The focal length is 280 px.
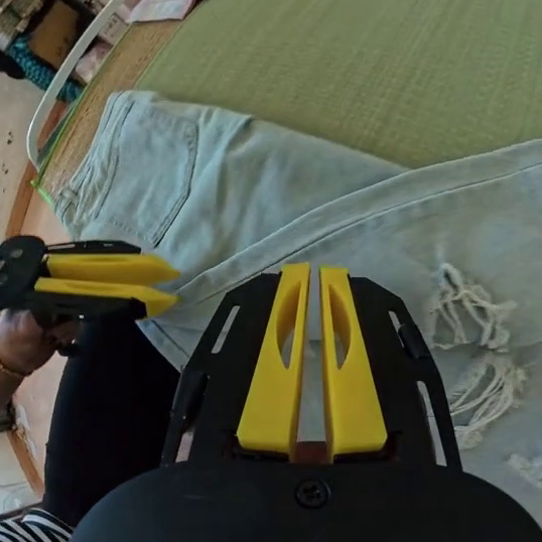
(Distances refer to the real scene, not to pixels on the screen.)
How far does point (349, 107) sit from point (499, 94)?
0.545 ft

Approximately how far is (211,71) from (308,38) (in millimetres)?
158

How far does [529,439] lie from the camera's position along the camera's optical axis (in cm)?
15.3

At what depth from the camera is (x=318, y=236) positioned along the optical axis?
0.771 feet

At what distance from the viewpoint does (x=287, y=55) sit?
312mm

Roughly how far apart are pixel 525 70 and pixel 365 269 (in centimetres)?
30.2

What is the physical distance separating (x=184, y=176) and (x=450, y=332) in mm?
327

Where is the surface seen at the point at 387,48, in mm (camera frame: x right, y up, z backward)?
(127, 264, -252)

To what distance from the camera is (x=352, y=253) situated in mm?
222

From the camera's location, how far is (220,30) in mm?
383

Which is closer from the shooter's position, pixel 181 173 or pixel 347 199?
pixel 347 199

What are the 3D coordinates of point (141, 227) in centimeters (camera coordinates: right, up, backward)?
(-17.0, 5.7, -34.8)

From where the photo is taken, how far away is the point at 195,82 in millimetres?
381

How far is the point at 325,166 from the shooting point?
0.233 metres

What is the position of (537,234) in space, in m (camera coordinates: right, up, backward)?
(0.225, 0.033, -0.169)

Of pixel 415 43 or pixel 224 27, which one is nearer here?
pixel 415 43

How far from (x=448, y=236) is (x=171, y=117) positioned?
0.361 metres

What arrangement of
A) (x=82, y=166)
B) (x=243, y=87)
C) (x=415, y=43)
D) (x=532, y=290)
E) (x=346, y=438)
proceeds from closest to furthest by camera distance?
(x=346, y=438), (x=532, y=290), (x=415, y=43), (x=243, y=87), (x=82, y=166)

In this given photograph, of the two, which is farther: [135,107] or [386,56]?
[135,107]

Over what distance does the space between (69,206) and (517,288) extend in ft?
2.066

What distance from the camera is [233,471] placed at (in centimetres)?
4.8

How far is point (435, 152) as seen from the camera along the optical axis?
0.731 ft

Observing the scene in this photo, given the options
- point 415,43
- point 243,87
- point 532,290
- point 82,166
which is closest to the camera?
point 532,290
